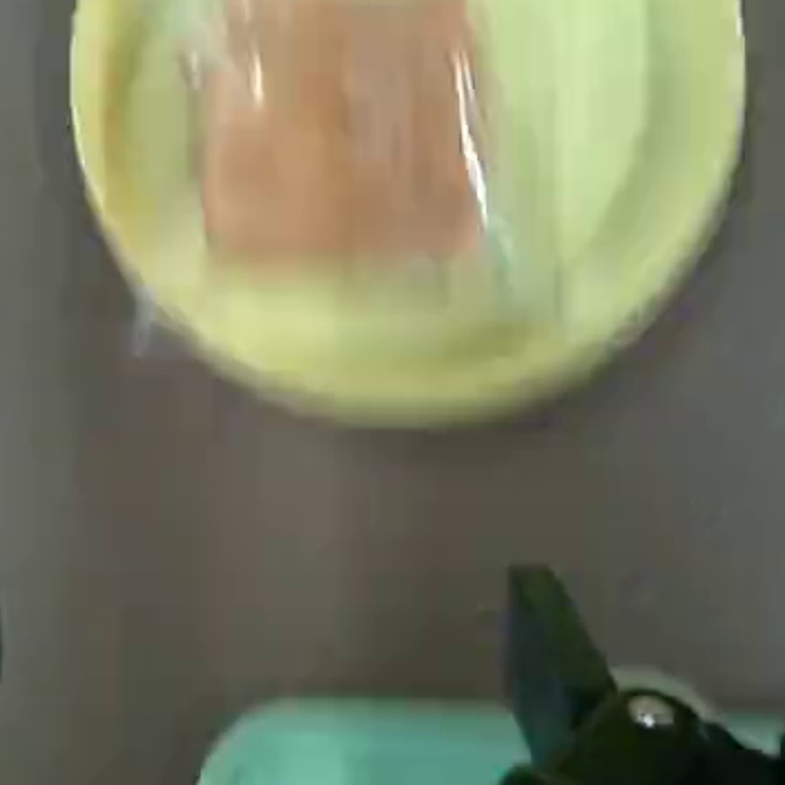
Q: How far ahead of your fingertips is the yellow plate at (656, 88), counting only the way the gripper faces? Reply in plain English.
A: Roughly 10.1 centimetres.
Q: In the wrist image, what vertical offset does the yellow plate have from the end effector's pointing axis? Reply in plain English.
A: Around 9.8 centimetres up, I think.
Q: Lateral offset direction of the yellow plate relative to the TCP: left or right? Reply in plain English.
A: I'd say right.
